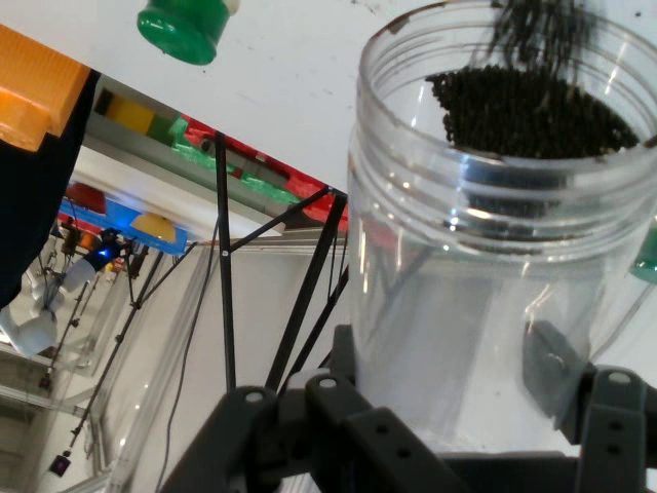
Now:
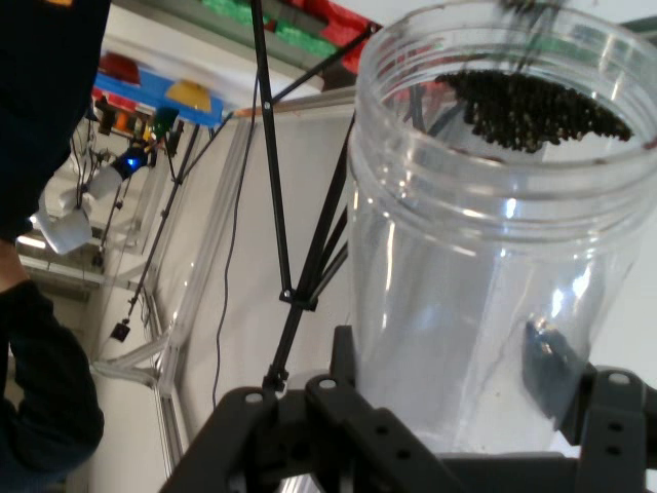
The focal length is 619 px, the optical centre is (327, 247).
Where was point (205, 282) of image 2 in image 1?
[155, 413]
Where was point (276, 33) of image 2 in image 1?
[241, 180]
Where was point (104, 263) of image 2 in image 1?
[51, 385]
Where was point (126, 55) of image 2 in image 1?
[94, 187]
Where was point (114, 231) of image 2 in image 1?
[67, 350]
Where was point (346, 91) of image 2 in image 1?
[307, 232]
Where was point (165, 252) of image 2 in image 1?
[117, 376]
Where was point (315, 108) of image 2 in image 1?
[277, 245]
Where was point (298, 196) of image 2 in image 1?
[256, 329]
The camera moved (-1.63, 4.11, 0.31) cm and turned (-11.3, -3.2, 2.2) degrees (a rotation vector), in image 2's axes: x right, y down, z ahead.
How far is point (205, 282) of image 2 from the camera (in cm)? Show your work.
In image 1: (155, 413)
Lens distortion: small
With the camera's turn undone = (155, 413) rotated by (11.3, 3.2, -2.2) degrees = (201, 291)
Shift in y = 291 - 282 = 9 px, too small to triangulate
Depth: about 323.3 cm
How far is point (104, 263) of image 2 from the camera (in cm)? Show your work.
In image 1: (51, 385)
Lens distortion: small
With the camera's turn undone = (51, 385) rotated by (11.3, 3.2, -2.2) degrees = (101, 268)
Shift in y = 268 - 263 = 5 px, too small to triangulate
Depth: about 636.4 cm
